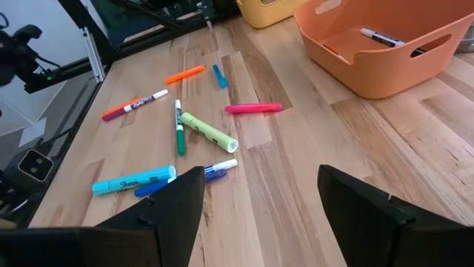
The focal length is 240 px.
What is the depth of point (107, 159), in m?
0.39
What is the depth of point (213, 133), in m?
0.33
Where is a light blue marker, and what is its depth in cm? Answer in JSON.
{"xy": [147, 177], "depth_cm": 31.3}
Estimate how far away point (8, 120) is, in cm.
268.8
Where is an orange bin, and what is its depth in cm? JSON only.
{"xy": [379, 70], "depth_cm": 26.2}
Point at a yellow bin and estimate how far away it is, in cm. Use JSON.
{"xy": [262, 15], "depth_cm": 53.4}
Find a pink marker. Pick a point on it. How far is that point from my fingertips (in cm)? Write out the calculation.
Where the fingertips would meet: pixel (264, 174), depth ≈ 10.9 cm
Pink marker: pixel (269, 107), depth ≈ 34.8 cm
Ahead = object depth − fingertip depth = 34.8 − 10.9 = 23.9 cm
Right of the fingertips ≈ 2.9 cm
Down from the fingertips ≈ -5.7 cm
Straight-line distance = √(ahead² + right² + down²) = √(23.9² + 2.9² + (-5.7)²) = 24.7 cm
